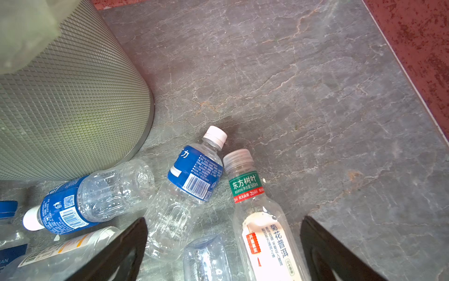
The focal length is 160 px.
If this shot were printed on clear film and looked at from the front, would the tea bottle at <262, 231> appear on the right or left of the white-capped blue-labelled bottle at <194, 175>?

right

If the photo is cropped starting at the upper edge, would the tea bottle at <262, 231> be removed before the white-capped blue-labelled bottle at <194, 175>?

no

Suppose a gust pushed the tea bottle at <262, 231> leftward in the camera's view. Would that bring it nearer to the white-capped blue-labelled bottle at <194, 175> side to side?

yes

